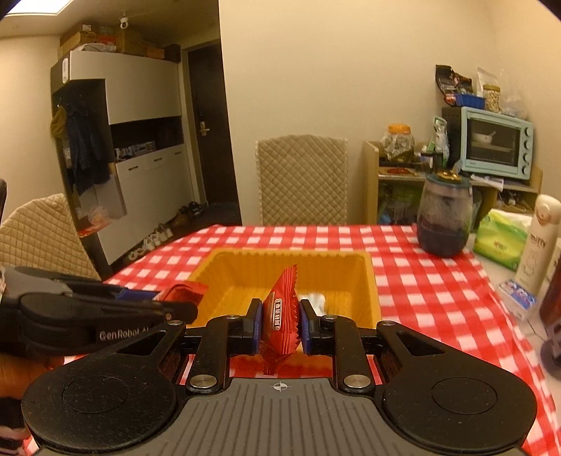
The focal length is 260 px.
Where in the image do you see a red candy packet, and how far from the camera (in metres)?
(281, 312), 0.124 metres

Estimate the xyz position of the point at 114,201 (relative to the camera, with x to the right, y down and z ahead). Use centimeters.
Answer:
(-149.1, -36.7, 200.4)

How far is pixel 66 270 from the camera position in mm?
762

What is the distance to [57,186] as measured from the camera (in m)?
1.60

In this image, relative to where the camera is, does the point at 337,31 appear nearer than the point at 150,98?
Yes

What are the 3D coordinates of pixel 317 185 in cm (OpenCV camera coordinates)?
(17.4, -26.6, 118.3)

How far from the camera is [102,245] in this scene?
6.041 ft

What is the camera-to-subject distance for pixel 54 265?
28.04 inches

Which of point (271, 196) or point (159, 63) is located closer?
point (271, 196)

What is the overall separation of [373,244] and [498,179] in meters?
0.90

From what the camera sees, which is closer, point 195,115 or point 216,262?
point 216,262

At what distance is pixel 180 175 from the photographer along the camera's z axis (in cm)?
289.1

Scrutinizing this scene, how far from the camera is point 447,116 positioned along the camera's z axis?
0.98m

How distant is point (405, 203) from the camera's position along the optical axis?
1.30 meters

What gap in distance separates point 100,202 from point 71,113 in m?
0.90

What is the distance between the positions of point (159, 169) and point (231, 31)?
69.97 inches

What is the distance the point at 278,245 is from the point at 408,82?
1168mm

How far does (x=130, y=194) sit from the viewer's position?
213.1 cm
